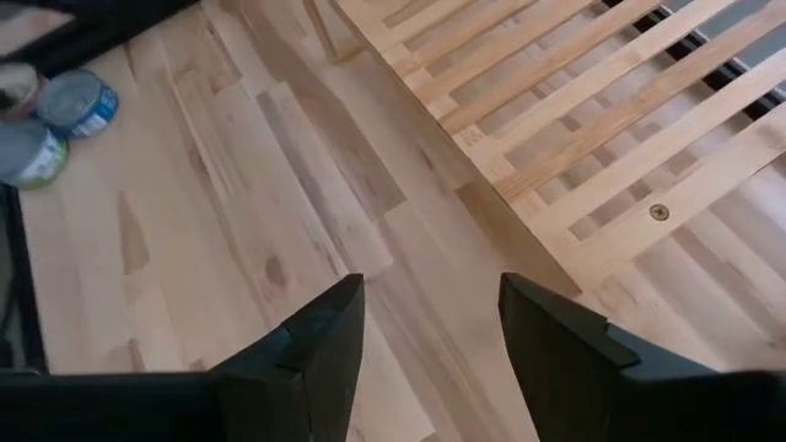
Looking at the picture, what's the actual width of the blue-labelled tin? Report lengths in cm. Round it. Write numbers in words.
=> nine centimetres
From this vantage point, how far off is the blue-labelled tin? Report lengths in cm. Round it. Write numbers in words.
=> fifty centimetres
